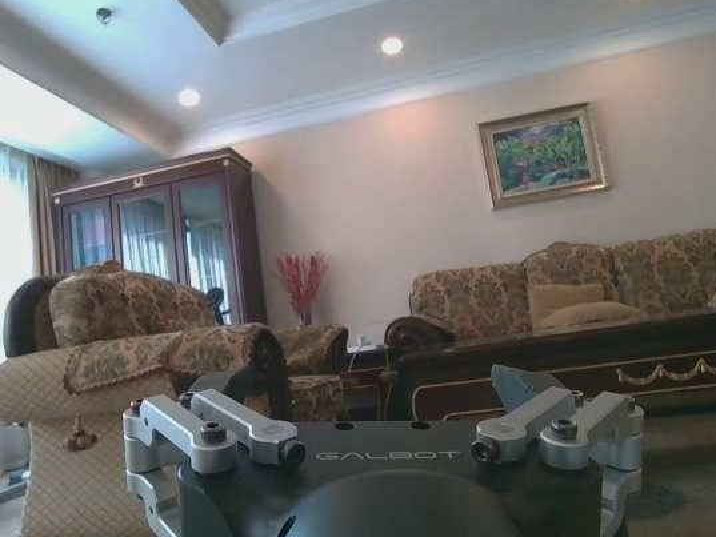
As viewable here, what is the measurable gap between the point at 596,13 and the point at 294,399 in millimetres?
3325

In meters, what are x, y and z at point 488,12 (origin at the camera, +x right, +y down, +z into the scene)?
(0.831, -1.631, 3.316)

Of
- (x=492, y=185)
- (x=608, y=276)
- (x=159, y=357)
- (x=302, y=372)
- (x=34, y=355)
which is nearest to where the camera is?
(x=159, y=357)

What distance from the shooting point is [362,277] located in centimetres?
387.7

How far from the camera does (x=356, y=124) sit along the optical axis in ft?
13.24

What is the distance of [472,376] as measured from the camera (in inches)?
63.33

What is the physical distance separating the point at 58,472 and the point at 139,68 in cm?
263.3

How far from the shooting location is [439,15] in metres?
3.27

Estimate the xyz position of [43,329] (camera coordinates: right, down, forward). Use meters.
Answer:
(-1.065, 0.208, 1.745)

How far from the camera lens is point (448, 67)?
3888 millimetres

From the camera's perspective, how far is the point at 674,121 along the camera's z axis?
11.700 ft

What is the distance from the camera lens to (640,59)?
3.66 meters

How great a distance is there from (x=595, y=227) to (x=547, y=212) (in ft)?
1.06

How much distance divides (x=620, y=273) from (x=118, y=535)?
2.97m

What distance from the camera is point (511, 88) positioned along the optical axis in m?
3.82

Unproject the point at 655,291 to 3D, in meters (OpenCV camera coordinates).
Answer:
(1.758, 0.133, 3.144)

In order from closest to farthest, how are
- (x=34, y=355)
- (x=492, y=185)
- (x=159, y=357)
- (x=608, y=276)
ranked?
(x=159, y=357)
(x=34, y=355)
(x=608, y=276)
(x=492, y=185)

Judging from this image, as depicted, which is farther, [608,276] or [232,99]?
[232,99]

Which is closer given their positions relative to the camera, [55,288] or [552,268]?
[55,288]

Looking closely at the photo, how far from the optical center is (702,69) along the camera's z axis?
11.712ft

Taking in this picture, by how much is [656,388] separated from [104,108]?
3.61 m

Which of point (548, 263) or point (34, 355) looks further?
point (548, 263)

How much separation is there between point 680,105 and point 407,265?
214.2 cm
